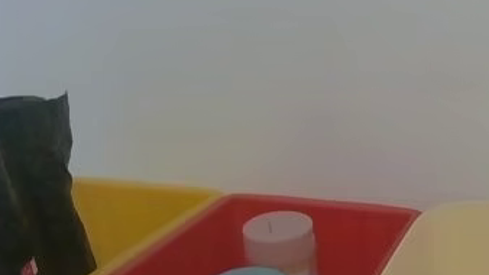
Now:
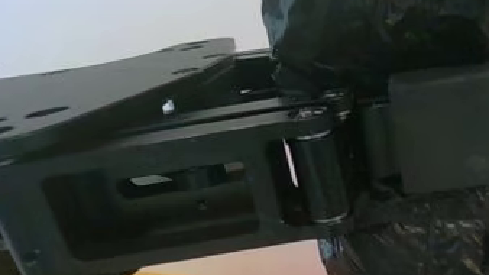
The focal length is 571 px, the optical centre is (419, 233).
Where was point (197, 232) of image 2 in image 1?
moved
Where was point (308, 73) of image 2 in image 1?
moved
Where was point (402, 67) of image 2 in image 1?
moved
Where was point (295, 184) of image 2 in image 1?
moved
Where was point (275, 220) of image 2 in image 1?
moved
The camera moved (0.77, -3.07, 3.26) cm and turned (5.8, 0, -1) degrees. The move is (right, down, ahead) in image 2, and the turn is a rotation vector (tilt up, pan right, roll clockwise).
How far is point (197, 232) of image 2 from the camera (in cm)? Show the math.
In image 1: it moved, so can't triangulate
Estimated depth ≈ 8.2 cm
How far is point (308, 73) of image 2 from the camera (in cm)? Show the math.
In image 1: it moved, so can't triangulate
Estimated depth ≈ 9.4 cm
